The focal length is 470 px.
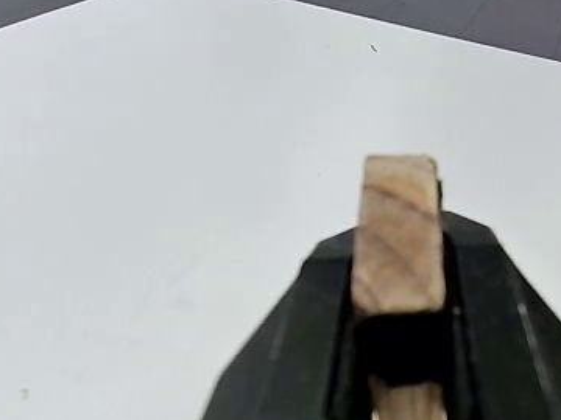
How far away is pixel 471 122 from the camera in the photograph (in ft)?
1.055

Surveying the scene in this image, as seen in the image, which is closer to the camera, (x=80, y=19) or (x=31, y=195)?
(x=31, y=195)

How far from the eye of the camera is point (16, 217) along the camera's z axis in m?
0.278

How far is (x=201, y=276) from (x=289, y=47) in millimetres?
257

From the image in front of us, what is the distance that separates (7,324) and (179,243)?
7.5cm

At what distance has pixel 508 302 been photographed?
0.059 meters

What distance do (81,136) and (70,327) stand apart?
0.150m

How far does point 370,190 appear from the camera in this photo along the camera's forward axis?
77 millimetres

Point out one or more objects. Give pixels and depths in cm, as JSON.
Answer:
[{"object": "loose wooden bar", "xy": [399, 206], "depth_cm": 7.4}]

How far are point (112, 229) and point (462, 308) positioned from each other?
9.10 inches

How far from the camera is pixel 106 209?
0.909 feet

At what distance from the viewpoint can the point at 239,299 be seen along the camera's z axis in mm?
223

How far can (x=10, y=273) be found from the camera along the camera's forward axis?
0.816 ft

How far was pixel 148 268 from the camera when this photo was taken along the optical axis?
242 mm

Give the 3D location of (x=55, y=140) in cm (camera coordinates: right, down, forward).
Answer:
(-13.5, -4.3, 32.9)

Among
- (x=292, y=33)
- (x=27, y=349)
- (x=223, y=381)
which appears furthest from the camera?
(x=292, y=33)

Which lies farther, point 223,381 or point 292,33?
point 292,33

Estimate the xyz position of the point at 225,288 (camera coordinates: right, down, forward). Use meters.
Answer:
(-0.025, 0.037, 0.229)
